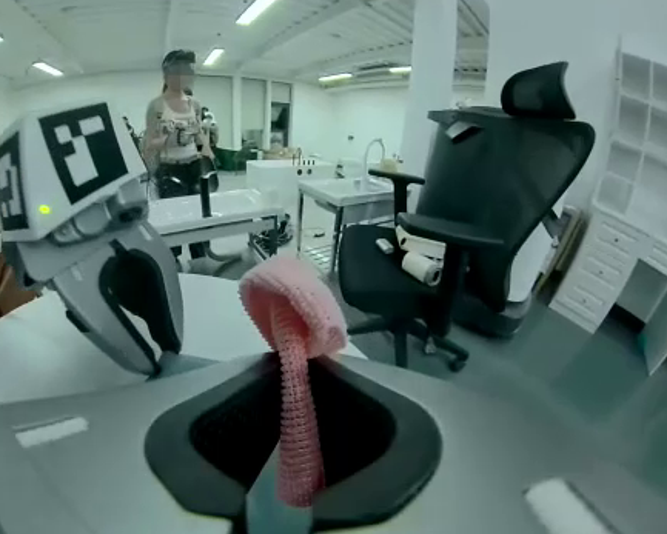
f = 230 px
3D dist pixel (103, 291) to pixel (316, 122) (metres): 6.3
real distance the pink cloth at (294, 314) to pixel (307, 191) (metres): 1.5
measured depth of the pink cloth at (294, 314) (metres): 0.1
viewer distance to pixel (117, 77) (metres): 2.5
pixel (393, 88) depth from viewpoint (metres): 4.2
